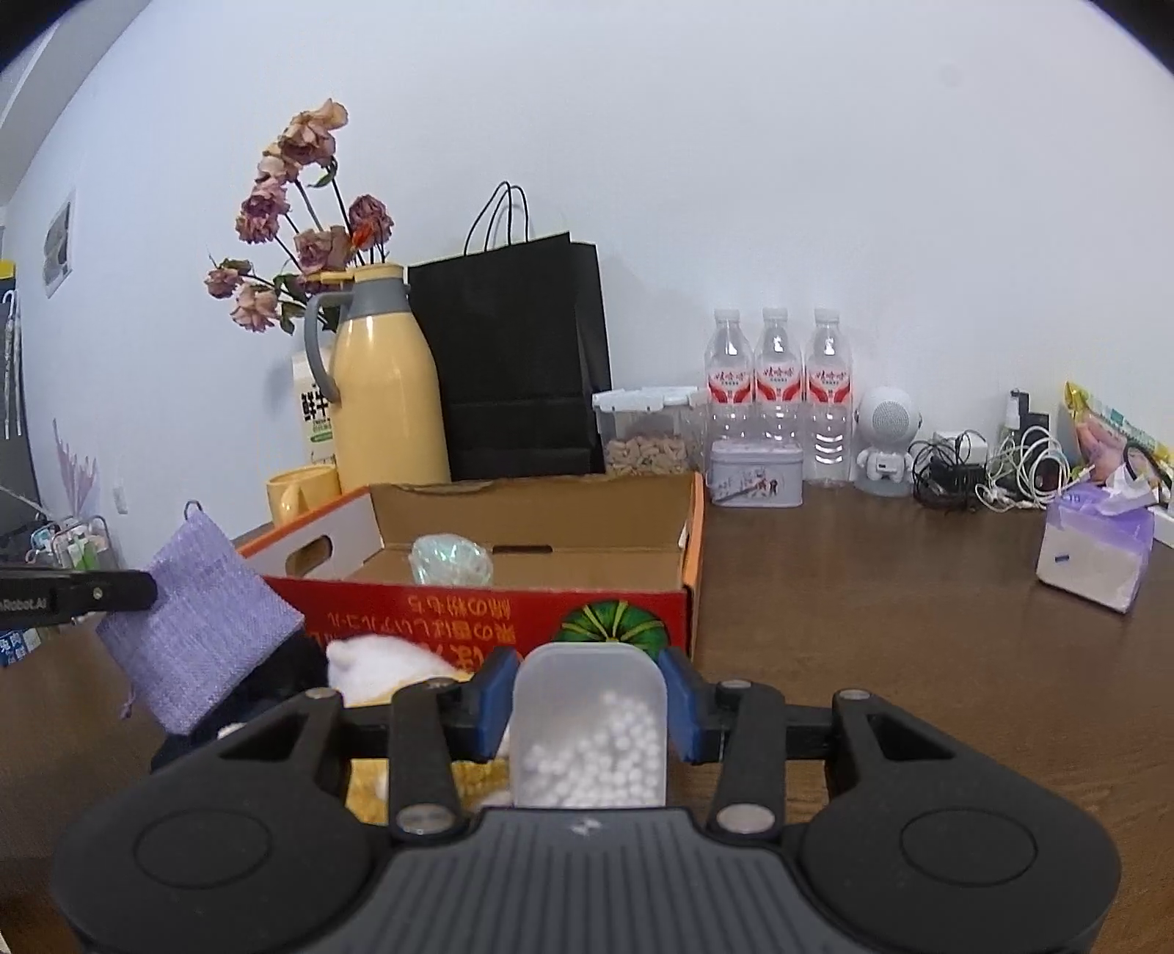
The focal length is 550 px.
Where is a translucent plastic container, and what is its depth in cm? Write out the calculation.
Pixel: (646, 428)
Opposite edges: (599, 432), (695, 429)
Size in pixels = sqrt((695 - 599)^2 + (432 - 429)^2) = 96 px
Physical size: about 11.2 cm
Distance from the camera = focal length * physical size / size in pixels = 550 * 11.2 / 96 = 64.2 cm
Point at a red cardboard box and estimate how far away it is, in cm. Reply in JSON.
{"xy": [596, 558], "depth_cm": 48.2}
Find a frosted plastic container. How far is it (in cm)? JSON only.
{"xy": [572, 690], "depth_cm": 11.1}
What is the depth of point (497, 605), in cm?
27.0
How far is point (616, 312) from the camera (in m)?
0.701
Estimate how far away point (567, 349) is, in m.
0.623
